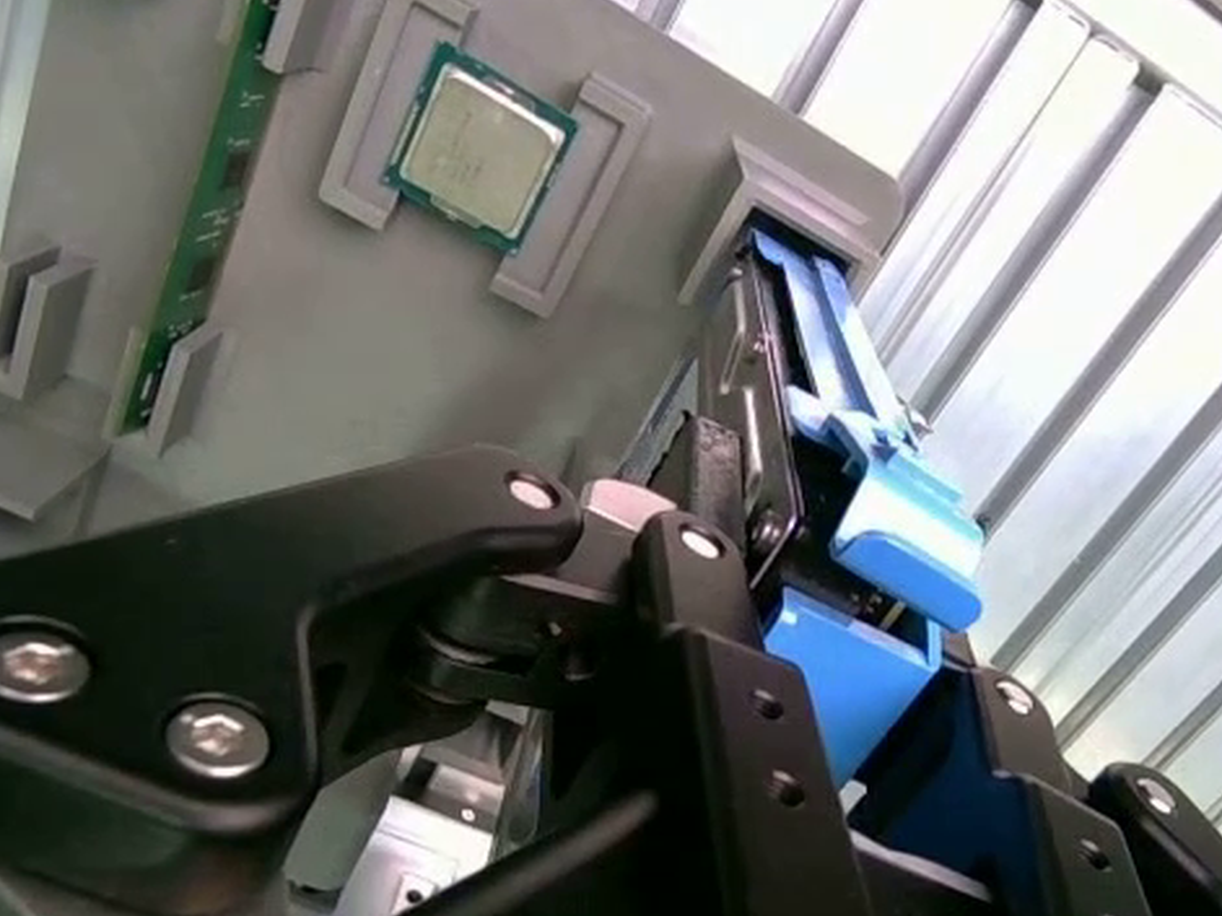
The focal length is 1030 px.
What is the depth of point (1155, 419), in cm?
31.5
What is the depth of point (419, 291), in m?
0.281
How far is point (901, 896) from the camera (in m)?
0.087
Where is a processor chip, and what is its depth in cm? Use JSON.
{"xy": [481, 146], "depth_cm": 25.1}
